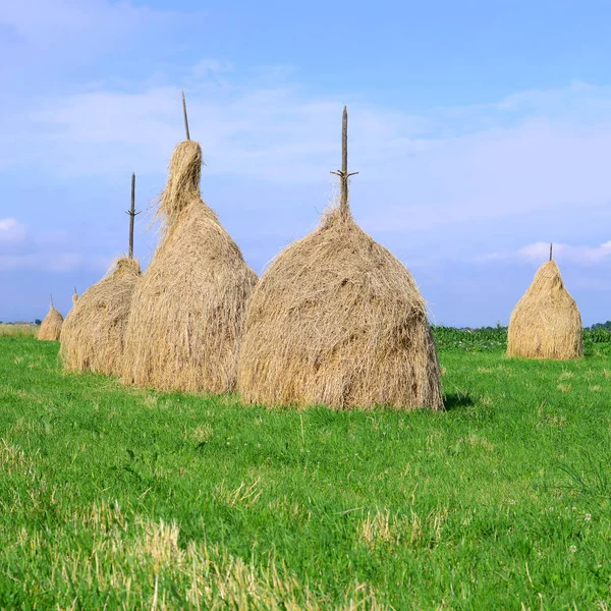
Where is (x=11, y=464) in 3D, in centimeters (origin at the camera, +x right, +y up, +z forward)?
(-277, -150, 710)

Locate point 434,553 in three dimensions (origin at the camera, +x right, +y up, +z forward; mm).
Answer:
(833, -1604, 4871)

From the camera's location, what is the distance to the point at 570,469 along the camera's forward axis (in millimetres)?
7414

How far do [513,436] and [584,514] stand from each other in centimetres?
356

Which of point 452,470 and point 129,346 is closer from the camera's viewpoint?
point 452,470

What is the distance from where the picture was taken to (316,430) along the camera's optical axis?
30.6 feet

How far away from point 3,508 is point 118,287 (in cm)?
1317

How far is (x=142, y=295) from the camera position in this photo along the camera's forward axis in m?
15.1

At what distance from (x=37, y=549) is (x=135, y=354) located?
10358 millimetres

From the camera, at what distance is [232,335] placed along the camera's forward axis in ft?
46.5

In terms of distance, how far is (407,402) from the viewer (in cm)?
1109

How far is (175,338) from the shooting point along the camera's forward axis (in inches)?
563

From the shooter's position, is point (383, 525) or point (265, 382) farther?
point (265, 382)

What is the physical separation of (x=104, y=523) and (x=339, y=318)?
19.8 feet

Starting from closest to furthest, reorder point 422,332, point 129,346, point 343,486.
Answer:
1. point 343,486
2. point 422,332
3. point 129,346

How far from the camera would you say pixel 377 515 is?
532cm

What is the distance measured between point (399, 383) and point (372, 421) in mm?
1268

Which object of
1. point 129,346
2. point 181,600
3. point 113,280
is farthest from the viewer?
point 113,280

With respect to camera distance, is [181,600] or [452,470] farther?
[452,470]

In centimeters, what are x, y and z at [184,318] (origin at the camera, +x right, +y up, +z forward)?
(-226, -24, 1412)

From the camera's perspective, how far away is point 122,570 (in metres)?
4.39

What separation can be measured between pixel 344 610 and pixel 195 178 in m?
13.4

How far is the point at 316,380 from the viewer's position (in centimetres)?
1095
